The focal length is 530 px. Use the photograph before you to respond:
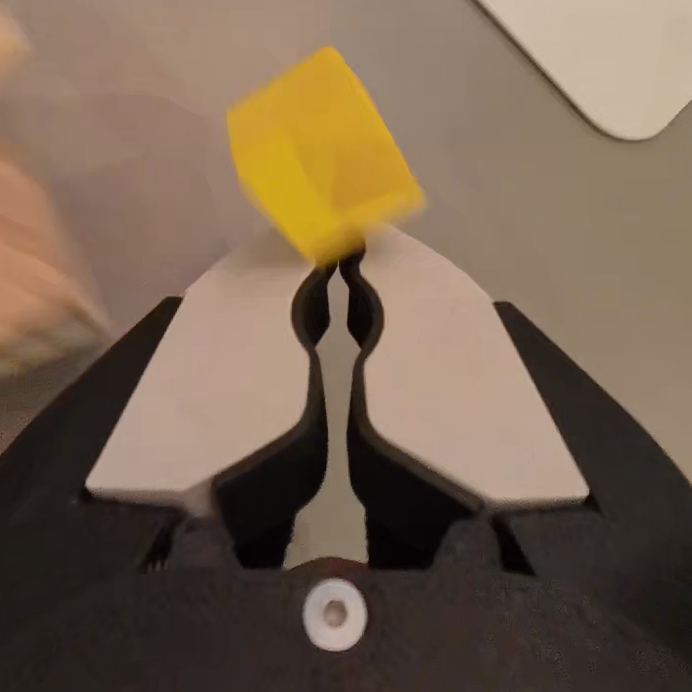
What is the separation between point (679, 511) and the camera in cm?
7.0

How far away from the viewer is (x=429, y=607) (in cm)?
5.7

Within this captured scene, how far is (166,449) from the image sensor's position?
0.073 meters

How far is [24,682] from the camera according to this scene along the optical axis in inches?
2.03

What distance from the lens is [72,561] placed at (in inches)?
2.47

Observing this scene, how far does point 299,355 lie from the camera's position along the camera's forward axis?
0.085 meters

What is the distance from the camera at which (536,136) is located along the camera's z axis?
23.3 cm

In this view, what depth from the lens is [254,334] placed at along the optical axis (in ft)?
0.292
